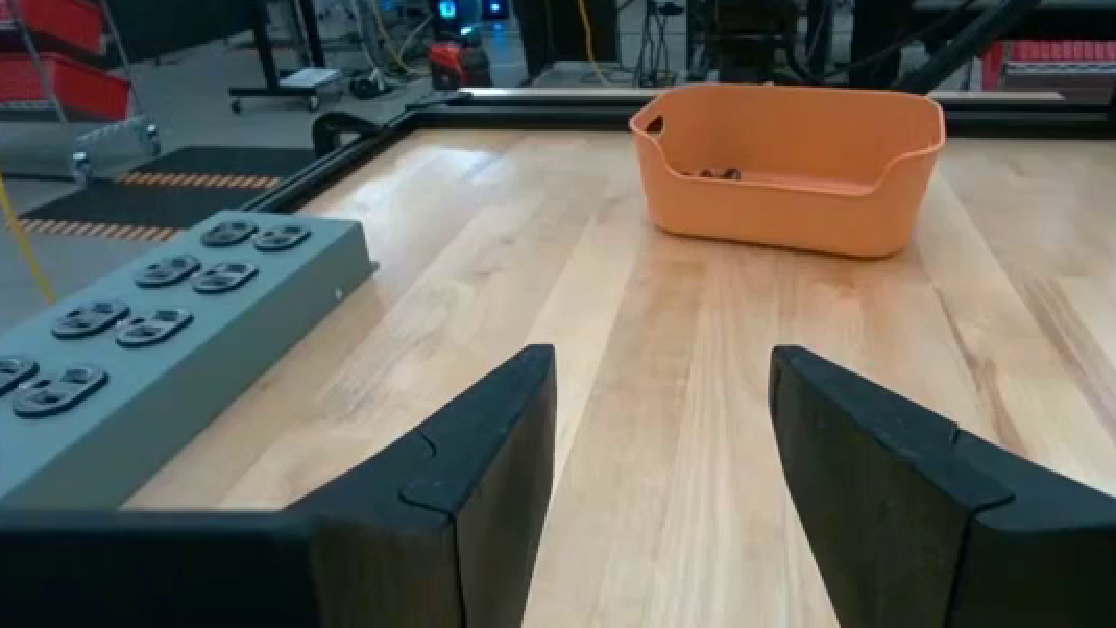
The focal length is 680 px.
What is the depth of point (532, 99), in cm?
76.4
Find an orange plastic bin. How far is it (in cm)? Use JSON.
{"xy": [827, 149], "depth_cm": 51.7}
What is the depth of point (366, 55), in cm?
419.6
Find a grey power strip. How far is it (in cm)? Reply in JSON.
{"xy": [155, 345], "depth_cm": 32.2}
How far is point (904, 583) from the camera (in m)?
0.069
